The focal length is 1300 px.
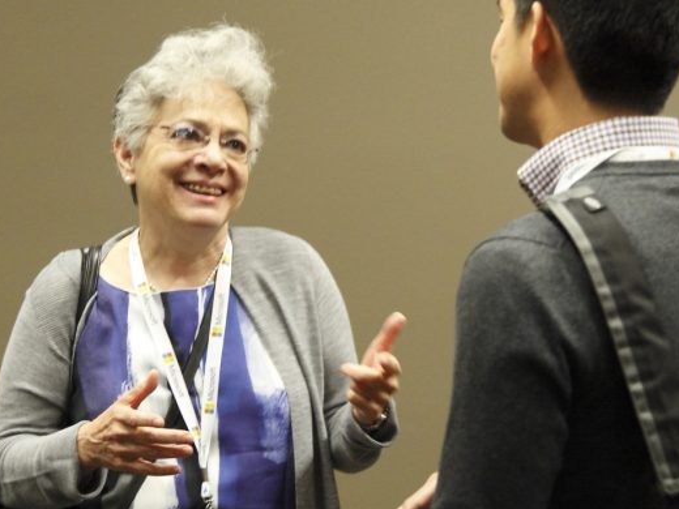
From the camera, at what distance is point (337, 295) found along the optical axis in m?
2.51

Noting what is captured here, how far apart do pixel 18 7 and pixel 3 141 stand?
378 millimetres

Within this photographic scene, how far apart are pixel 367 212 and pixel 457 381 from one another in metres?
2.39

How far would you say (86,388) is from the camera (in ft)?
7.59

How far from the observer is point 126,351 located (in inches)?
91.5

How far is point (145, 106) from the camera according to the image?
8.09ft

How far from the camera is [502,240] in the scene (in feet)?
4.44

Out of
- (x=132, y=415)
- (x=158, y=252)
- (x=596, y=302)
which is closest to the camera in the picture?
(x=596, y=302)

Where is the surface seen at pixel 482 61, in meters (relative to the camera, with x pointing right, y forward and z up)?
(0.41, 3.74, 0.56)

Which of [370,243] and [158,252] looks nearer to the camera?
[158,252]

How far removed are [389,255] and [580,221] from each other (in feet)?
7.94

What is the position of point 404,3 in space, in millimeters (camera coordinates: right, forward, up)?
(186, 3720, 723)

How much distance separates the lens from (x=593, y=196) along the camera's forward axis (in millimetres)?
1375

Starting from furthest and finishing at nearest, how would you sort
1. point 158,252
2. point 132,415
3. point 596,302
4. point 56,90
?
point 56,90 > point 158,252 > point 132,415 > point 596,302

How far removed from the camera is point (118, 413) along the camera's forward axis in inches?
81.9

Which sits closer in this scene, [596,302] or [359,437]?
[596,302]

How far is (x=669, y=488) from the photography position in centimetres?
132

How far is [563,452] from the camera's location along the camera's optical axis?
1355mm

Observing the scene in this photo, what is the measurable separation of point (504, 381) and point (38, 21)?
264cm

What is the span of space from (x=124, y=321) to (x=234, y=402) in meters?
0.25

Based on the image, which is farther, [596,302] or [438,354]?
[438,354]

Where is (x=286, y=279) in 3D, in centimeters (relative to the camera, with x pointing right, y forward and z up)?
(-10, 244, -5)

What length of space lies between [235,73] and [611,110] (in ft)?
3.77
